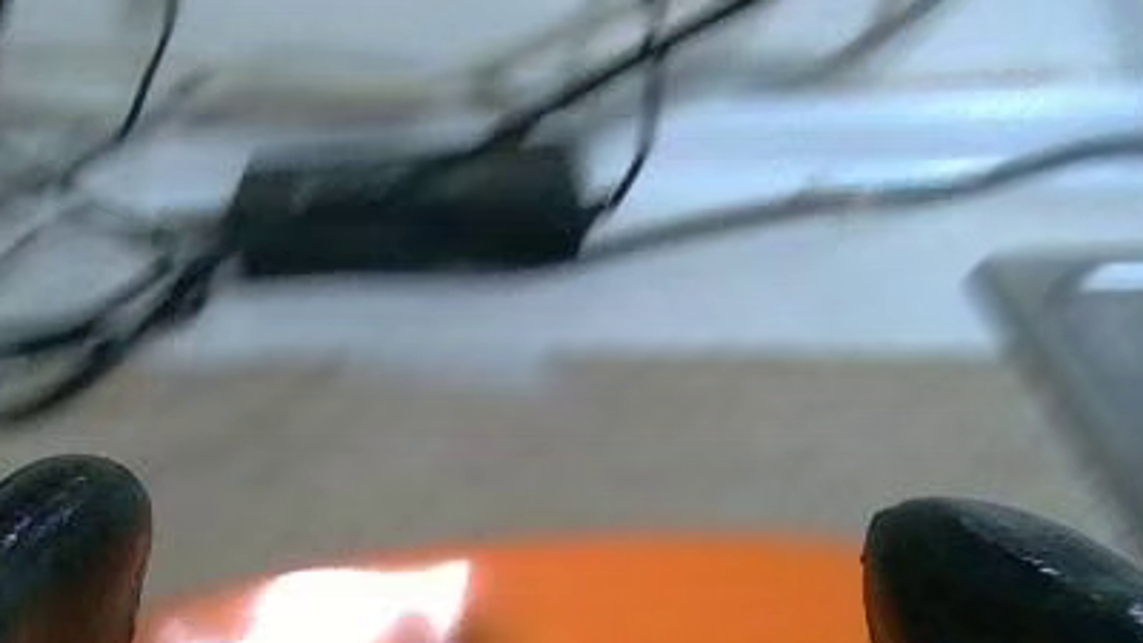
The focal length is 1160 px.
Longest side of the black power adapter — how long? [inches] 5.5 in
depth of the black power adapter
[inches] 17.2 in
Would you mind estimating how wide the black power adapter is? [inches] 1.7 in
